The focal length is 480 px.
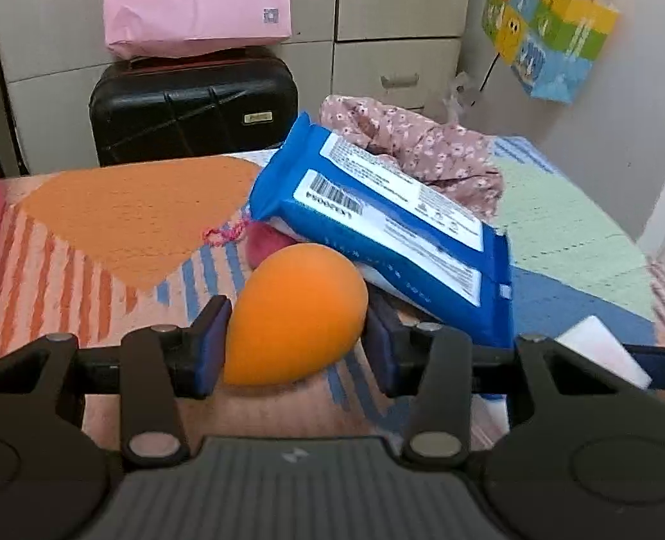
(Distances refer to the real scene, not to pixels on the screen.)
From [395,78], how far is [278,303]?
1027 mm

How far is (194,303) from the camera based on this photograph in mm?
209

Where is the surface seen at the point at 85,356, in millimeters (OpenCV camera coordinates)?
(-50, 20, 89)

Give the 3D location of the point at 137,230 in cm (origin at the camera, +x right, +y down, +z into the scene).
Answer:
(-10.3, -1.9, 23.9)

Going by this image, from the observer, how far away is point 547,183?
0.311m

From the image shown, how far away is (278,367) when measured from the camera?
13.6 centimetres

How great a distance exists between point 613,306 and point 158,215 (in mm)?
253

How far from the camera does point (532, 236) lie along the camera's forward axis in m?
0.264

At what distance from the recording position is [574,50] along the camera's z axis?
2.086 feet

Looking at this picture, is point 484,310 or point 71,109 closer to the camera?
point 484,310

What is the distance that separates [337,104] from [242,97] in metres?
0.500

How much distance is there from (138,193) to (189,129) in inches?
19.32

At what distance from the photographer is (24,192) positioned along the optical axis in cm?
25.2

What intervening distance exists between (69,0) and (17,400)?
884 mm

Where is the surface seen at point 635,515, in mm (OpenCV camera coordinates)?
(40, 34, 47)

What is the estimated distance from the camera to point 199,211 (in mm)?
256

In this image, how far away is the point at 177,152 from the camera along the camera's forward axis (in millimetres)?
725

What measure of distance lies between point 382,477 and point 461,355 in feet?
0.139

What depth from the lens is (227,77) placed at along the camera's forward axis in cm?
70.3

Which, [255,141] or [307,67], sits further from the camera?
[307,67]

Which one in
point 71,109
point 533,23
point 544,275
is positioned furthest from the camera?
point 71,109

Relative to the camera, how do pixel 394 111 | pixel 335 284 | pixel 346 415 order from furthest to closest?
pixel 394 111
pixel 346 415
pixel 335 284
